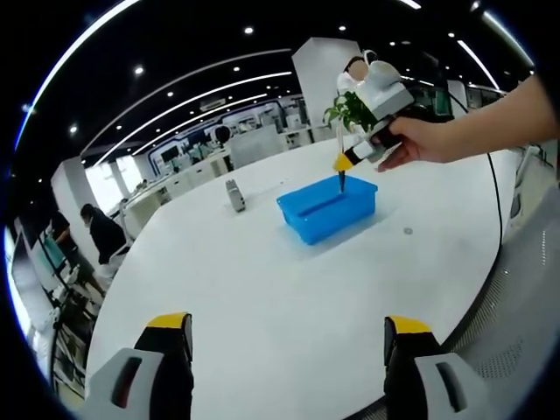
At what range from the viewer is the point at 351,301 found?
0.202 metres

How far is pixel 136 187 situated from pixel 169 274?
5.042 meters

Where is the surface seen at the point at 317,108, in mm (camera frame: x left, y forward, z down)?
(-531, 3019, -2291)

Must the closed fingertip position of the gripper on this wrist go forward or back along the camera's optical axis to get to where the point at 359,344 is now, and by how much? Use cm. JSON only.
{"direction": "forward", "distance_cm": 3.9}

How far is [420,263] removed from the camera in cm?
20.9

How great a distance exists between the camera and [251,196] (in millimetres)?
587

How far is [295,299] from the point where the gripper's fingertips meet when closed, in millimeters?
118

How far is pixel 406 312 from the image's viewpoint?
16.3 centimetres

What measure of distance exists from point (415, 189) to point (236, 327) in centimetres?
46.6

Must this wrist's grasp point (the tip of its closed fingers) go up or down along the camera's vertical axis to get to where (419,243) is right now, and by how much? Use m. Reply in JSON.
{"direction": "up", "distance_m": 0.033}

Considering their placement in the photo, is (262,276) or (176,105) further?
(176,105)

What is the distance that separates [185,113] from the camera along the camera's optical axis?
385.9 centimetres

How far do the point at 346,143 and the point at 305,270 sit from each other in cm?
93.7

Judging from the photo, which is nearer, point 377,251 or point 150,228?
point 377,251

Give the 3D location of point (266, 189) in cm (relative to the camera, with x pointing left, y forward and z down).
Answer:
(7.7, 59.9, -12.5)

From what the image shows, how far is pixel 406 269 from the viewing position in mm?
212

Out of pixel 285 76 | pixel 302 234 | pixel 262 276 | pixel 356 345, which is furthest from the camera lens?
pixel 285 76

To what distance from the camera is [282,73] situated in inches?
143.16

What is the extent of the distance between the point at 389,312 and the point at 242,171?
97.8 centimetres

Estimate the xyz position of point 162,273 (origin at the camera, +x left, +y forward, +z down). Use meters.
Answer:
(0.301, 0.351, 0.109)

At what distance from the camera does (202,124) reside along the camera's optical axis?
4257mm

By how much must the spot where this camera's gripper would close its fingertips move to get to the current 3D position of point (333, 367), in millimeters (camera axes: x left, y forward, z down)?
(-40, 26, 81)

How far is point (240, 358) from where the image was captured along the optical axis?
170 millimetres

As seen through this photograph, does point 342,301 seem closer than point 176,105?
Yes

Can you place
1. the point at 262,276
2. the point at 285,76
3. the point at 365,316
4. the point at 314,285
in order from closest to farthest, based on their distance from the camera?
the point at 365,316 < the point at 314,285 < the point at 262,276 < the point at 285,76

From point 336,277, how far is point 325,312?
56 millimetres

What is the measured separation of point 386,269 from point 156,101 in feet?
15.658
